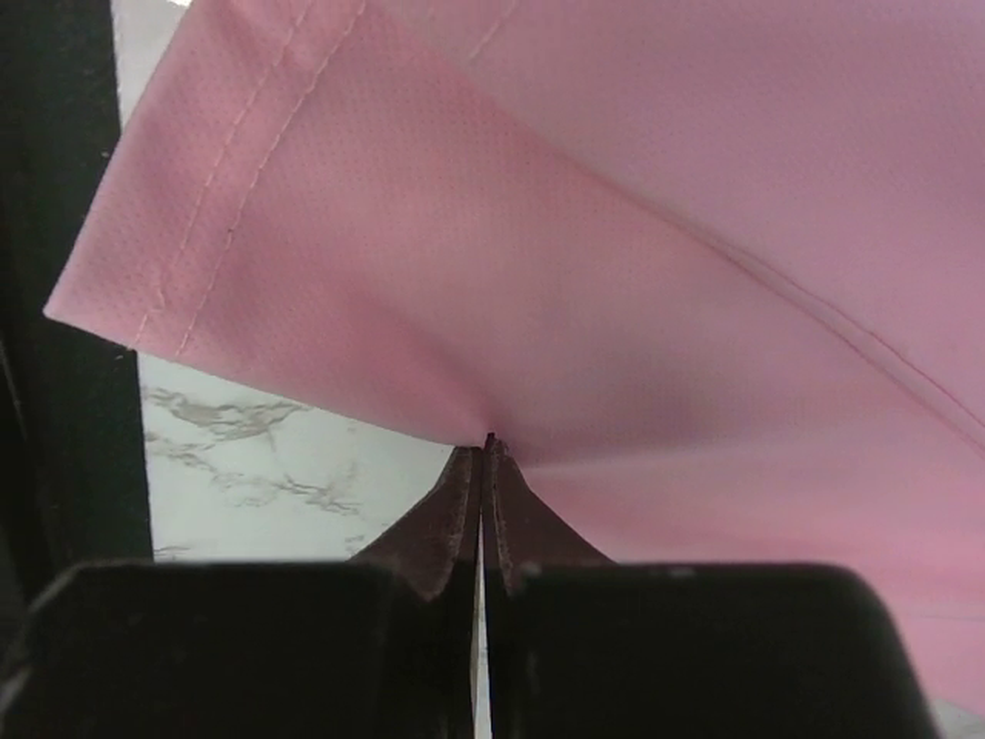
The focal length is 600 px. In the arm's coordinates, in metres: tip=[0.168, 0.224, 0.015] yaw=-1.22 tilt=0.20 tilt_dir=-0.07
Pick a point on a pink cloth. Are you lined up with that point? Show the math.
Pink cloth: pixel (662, 242)
Going straight down, the gripper lands at: (479, 427)
Gap right in the picture ≈ 0.040 m
Gap up in the picture ≈ 0.050 m
Picture right, in the arm's axes = (cos(yaw), sin(yaw)) = (cos(-1.22), sin(-1.22)) = (0.344, -0.939)
Picture up, in the arm's axes = (-sin(yaw), cos(yaw)) = (0.939, 0.344)
Move = gap right · picture right + gap up · picture up = 0.040 · (0.344, -0.939) + 0.050 · (0.939, 0.344) = (0.061, -0.020) m
New position = tip + move = (0.168, 0.224) + (0.061, -0.020) = (0.229, 0.204) m
Distance to move = √(0.061² + (-0.020)²) = 0.064 m
Lined up (within 0.02 m)? 0.064 ≥ 0.02, so no
